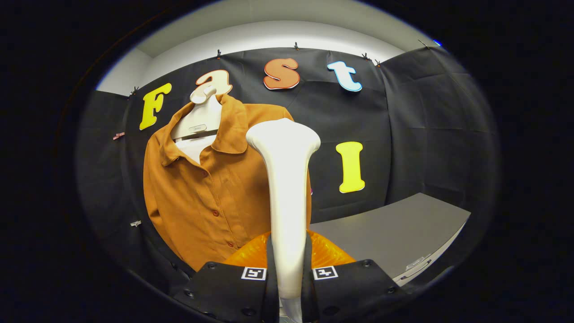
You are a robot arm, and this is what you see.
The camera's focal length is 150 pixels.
the square black-and-white marker near (x=254, y=273) depth value	0.060 metres
pixel (x=245, y=90) depth value	0.615 metres
the black cloth wall near (x=403, y=126) depth value	0.657 metres
pixel (x=368, y=250) depth value	0.235 metres
pixel (x=183, y=244) depth value	0.239 metres
the garment steamer near (x=286, y=188) depth value	0.113 metres
range to the grey desk near (x=394, y=233)	0.263 metres
pixel (x=352, y=132) depth estimate	0.700 metres
